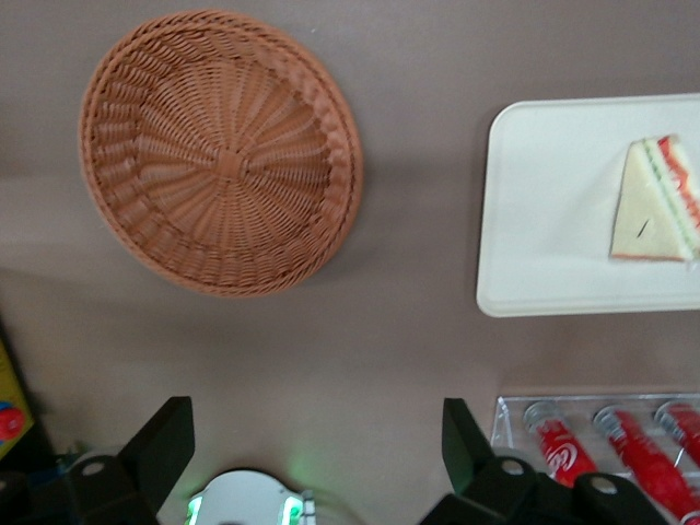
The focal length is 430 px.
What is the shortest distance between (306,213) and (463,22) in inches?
10.23

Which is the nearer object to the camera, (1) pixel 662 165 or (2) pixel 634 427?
(1) pixel 662 165

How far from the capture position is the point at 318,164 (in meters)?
0.474

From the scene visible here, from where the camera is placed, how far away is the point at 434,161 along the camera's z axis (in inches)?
19.21

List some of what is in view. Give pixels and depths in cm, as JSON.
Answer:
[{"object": "sandwich", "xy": [655, 209], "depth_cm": 44.7}, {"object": "reddish-brown woven basket", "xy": [219, 152], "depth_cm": 46.9}, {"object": "cream tray", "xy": [547, 219], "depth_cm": 51.4}]

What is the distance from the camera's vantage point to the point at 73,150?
484 mm

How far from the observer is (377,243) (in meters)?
0.529

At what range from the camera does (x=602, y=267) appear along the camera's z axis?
21.27 inches

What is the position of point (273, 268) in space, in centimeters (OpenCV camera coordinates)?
(-9.3, 0.0, 50.3)

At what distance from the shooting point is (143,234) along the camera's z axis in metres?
0.485

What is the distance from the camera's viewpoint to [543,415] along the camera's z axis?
0.612 m

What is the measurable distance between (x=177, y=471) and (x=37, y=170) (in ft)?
1.665

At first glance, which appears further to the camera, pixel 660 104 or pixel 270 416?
pixel 270 416

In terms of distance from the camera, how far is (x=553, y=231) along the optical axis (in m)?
0.520

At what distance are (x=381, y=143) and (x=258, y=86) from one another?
0.144m

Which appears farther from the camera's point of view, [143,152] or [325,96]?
[143,152]

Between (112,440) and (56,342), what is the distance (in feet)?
0.611

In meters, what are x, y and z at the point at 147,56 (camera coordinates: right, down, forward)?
(-0.199, -0.205, 0.407)
